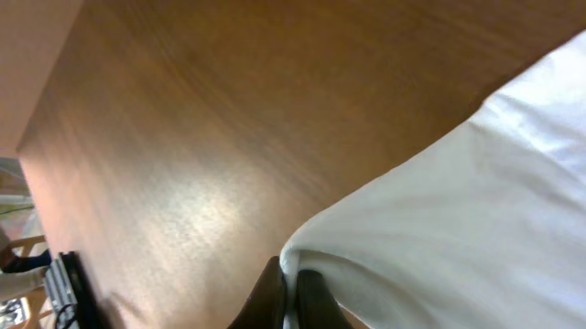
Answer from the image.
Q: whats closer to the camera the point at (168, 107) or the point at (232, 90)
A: The point at (232, 90)
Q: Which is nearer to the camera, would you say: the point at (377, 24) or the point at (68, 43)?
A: The point at (377, 24)
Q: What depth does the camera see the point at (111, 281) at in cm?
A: 38.8 cm
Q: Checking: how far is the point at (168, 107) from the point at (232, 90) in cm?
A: 10.7 cm
